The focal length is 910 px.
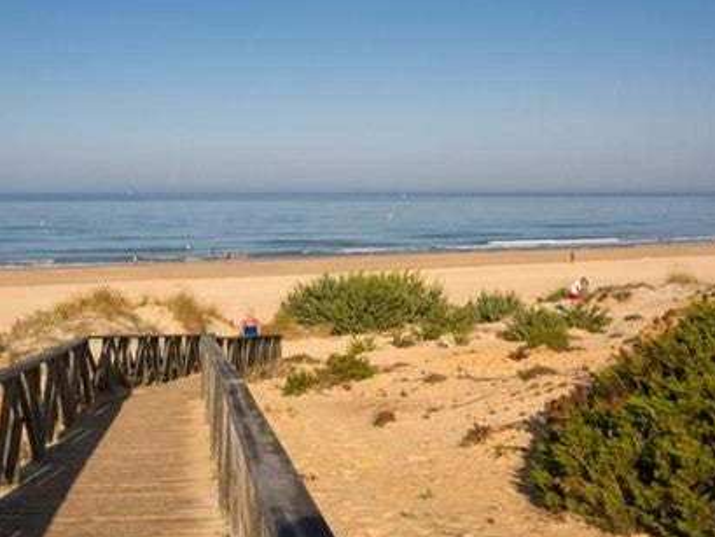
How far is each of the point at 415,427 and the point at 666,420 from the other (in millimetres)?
5623

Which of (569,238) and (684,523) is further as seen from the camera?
(569,238)

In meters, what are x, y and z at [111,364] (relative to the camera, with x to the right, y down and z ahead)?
(-3.75, 1.47, 13.67)

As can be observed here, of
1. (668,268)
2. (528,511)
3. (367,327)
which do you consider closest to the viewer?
(528,511)

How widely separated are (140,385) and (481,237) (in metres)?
62.0

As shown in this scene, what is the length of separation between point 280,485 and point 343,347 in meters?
19.7

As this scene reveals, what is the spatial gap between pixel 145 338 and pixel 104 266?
3273 centimetres

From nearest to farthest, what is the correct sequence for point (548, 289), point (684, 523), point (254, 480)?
1. point (254, 480)
2. point (684, 523)
3. point (548, 289)

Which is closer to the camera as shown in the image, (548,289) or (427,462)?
(427,462)

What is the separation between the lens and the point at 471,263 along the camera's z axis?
48.4 m

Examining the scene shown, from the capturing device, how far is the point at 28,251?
5679 cm

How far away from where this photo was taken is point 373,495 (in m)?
8.40

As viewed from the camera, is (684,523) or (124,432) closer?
(684,523)

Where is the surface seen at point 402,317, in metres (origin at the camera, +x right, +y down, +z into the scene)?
(1.27, 1.38, 25.92)

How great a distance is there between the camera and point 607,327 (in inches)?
804

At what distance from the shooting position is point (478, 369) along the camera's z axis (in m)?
15.9

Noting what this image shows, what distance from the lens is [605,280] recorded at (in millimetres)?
38452

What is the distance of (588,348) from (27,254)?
4477 cm

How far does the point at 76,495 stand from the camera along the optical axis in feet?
20.9

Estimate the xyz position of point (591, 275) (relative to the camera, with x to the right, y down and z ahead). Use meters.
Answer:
(10.19, 0.30, 40.74)

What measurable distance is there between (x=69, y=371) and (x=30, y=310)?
20471 millimetres

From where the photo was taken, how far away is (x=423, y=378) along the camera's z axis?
15.3 metres

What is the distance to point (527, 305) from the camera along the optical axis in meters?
29.0
